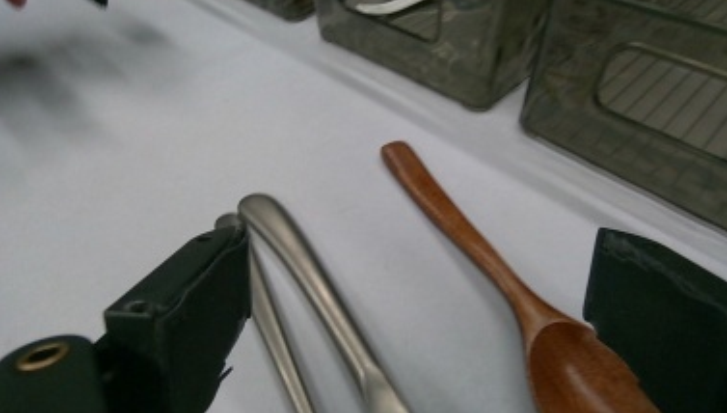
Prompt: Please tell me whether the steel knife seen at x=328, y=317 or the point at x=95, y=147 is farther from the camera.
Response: point at x=95, y=147

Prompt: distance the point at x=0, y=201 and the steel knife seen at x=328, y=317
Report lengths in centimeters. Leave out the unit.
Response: 19.4

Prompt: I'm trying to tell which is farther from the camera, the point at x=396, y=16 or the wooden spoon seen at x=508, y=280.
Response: point at x=396, y=16

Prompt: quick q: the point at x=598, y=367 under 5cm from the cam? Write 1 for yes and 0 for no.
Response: 0

